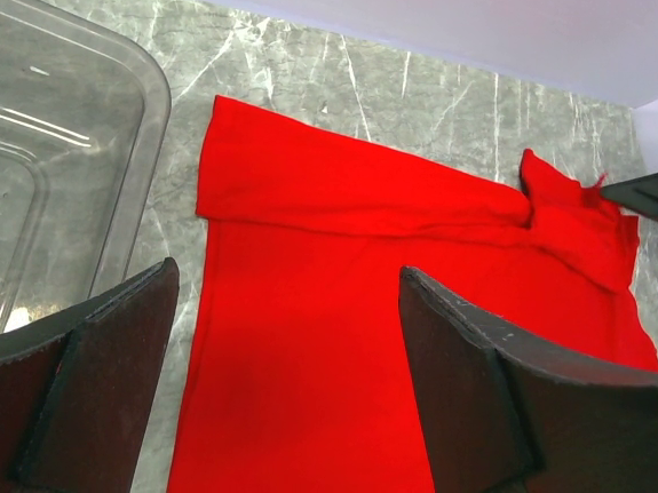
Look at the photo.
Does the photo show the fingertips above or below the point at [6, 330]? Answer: Above.
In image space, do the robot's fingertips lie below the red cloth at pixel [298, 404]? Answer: No.
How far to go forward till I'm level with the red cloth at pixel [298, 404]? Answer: 1.3 inches.
